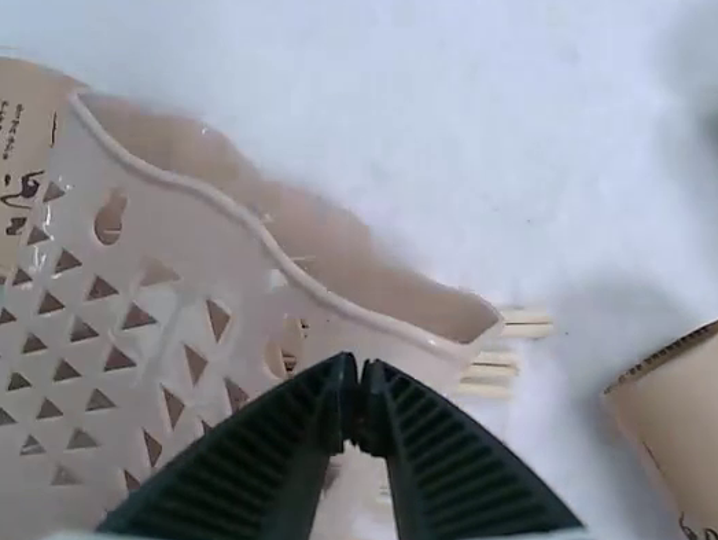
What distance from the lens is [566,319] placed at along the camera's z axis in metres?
0.246

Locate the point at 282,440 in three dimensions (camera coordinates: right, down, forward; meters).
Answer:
(-0.013, 0.028, 0.102)

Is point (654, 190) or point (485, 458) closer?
point (485, 458)

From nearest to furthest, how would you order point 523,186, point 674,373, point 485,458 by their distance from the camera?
1. point 485,458
2. point 674,373
3. point 523,186

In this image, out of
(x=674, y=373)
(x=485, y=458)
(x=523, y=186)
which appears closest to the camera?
(x=485, y=458)

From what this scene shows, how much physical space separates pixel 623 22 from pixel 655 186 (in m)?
0.066

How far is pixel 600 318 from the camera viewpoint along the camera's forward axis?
24.3cm

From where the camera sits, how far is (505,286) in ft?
0.822

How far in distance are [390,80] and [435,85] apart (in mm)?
19

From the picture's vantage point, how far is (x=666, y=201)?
238 mm

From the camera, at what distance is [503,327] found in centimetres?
24.8

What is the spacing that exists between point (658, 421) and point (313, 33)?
202 millimetres

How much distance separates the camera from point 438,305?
0.833 ft

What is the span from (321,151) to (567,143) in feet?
0.334

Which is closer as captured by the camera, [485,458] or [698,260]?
[485,458]

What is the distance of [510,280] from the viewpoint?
9.84 inches

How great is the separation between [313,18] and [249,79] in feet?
0.125

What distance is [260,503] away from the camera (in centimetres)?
8.9

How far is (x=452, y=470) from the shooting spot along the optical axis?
0.313 feet

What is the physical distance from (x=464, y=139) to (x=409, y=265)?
0.057m

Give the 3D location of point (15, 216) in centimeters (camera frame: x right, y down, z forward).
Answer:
(-12.7, -2.0, 23.6)

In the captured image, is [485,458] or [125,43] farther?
[125,43]

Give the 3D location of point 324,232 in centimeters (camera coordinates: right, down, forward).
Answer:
(-1.5, -1.6, 26.4)
